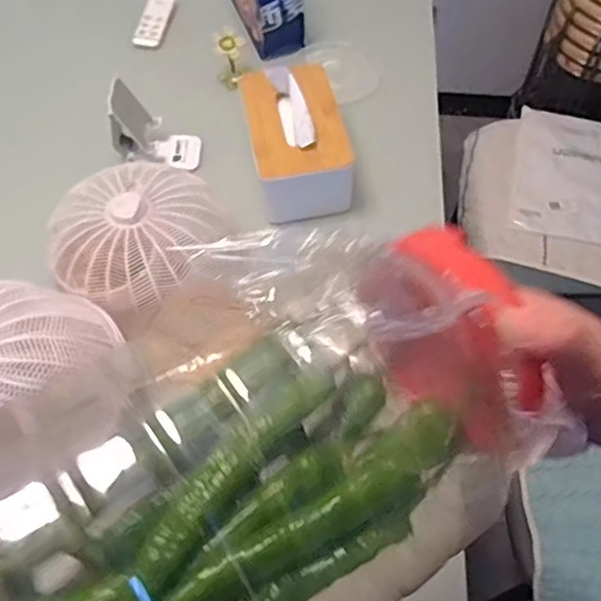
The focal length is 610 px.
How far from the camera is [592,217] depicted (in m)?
1.255

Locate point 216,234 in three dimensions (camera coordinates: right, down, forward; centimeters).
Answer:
(-10.1, -7.9, 76.7)

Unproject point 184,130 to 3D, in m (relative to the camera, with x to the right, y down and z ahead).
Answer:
(-0.179, -0.265, 0.992)

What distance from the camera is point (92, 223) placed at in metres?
0.752

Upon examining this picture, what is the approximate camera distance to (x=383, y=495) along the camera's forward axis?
11.63 inches

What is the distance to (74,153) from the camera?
972 mm

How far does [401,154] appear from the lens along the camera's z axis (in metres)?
0.951

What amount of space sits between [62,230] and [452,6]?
170.6cm

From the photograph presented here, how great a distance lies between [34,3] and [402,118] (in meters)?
0.691

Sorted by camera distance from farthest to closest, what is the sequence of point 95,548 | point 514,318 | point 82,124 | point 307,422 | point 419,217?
point 82,124
point 419,217
point 307,422
point 95,548
point 514,318

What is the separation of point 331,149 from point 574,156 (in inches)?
30.19

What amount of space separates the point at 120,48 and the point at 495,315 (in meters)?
1.001

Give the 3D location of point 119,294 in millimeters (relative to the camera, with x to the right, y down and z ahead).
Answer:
(-203, -5, 714)

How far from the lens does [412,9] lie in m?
1.126

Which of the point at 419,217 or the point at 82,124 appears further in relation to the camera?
the point at 82,124

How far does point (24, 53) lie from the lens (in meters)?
1.061

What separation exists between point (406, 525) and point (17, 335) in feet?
1.500

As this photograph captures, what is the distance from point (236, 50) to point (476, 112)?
4.552ft

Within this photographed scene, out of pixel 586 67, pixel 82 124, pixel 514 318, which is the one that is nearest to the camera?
pixel 514 318

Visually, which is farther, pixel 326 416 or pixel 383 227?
pixel 383 227

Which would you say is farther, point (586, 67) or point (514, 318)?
point (586, 67)

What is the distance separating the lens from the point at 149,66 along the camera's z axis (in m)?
1.057

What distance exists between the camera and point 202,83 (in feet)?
3.404
